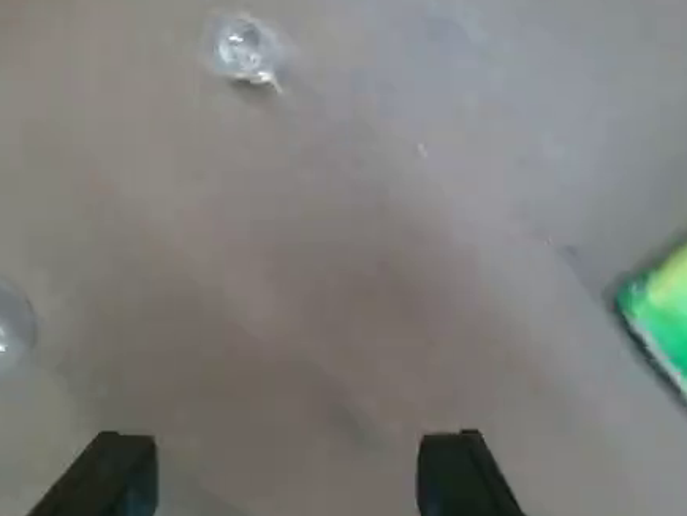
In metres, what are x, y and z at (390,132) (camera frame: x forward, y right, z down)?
(0.388, 0.029, -0.080)

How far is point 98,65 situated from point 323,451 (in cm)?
30.9

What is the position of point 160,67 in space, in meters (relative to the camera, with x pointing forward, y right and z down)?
(0.406, -0.123, -0.128)

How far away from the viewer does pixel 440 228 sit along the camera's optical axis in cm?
39.3

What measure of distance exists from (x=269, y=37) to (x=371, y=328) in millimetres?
201

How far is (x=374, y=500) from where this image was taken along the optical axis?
1.407ft

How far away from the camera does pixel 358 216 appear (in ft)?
1.312

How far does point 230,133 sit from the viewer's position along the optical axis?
0.405m

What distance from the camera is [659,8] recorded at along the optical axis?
353 mm

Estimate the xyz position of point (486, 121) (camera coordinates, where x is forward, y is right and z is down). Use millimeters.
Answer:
(378, 88, -85)

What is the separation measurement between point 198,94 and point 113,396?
229 millimetres

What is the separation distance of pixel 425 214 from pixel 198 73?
0.176 metres

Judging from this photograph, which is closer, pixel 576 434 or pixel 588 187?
pixel 588 187

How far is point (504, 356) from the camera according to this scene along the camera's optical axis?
1.308 ft

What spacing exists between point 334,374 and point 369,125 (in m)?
0.168

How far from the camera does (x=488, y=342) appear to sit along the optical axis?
1.309 feet

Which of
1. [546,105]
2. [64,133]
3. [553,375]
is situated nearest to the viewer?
[546,105]

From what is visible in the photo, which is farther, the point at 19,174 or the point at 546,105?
the point at 19,174

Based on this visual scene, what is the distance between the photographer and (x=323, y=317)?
0.414m

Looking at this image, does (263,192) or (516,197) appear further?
(263,192)

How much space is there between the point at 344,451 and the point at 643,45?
0.320m

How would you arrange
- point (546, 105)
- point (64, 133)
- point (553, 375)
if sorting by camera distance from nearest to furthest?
1. point (546, 105)
2. point (553, 375)
3. point (64, 133)

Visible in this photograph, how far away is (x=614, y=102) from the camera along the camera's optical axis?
365 mm
